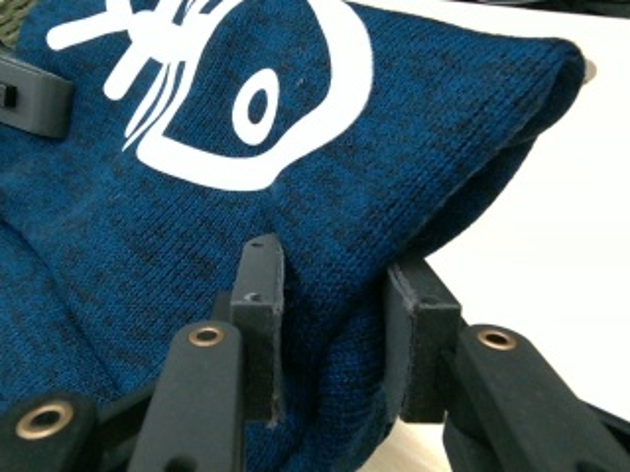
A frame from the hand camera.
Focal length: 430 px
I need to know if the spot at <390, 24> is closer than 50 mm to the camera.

Nope.

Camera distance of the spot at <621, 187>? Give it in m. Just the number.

0.293

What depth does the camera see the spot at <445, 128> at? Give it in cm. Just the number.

7.8

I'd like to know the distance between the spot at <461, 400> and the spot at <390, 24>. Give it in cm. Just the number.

7.5

